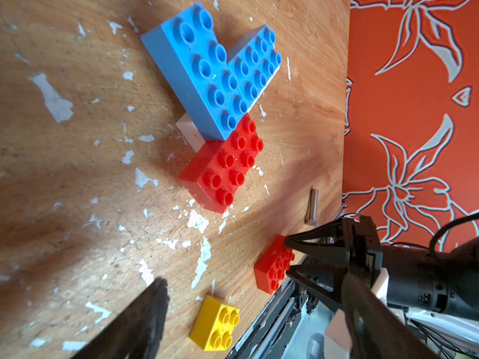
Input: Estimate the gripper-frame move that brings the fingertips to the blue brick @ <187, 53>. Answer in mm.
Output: left: 30 millimeters, up: 93 millimeters, forward: 53 millimeters
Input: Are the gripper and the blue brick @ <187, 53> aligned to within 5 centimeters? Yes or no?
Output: no
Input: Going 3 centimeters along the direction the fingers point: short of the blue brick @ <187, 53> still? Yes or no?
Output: yes
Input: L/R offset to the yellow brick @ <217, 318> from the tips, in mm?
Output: left: 24 millimeters
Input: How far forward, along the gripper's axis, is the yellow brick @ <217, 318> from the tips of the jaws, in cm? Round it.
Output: 3 centimeters
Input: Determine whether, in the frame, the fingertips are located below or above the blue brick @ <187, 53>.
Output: below
